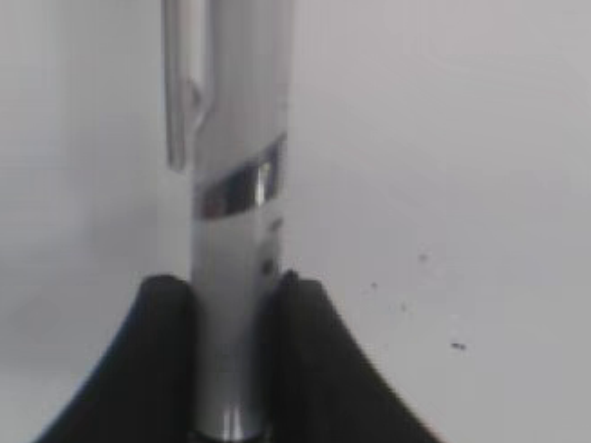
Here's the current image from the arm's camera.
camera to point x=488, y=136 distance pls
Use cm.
15.9 cm
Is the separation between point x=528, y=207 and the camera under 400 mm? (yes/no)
yes
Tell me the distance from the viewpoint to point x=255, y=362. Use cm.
11.2 cm
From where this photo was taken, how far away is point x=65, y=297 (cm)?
15.4 cm
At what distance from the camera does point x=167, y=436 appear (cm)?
8.7 cm
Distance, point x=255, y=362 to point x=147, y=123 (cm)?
5.1 cm
